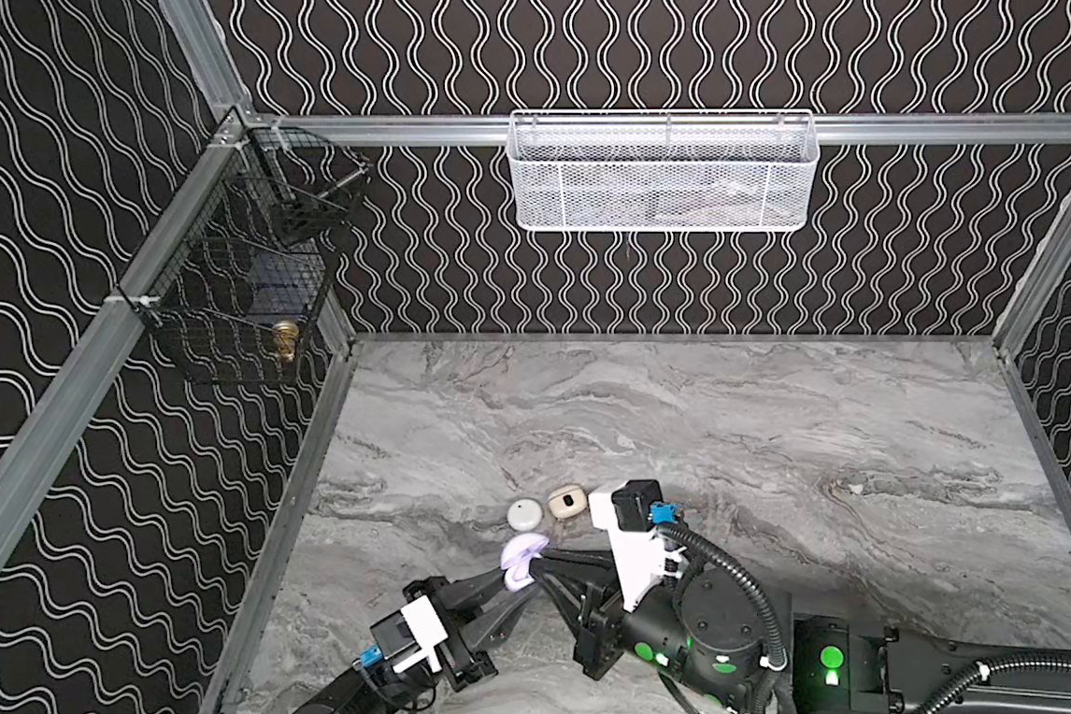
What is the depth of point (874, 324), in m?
1.255
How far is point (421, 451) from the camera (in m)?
1.081
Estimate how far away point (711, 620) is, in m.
0.435
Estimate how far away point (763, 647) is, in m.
0.421
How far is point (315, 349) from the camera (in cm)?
119.7
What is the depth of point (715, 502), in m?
1.022
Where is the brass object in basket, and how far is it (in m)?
(285, 331), 0.831 m
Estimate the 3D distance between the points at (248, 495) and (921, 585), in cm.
94.2
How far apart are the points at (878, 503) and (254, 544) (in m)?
0.904
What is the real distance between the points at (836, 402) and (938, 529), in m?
0.257
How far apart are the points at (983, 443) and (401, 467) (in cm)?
90.4
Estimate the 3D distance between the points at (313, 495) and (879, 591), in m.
0.819
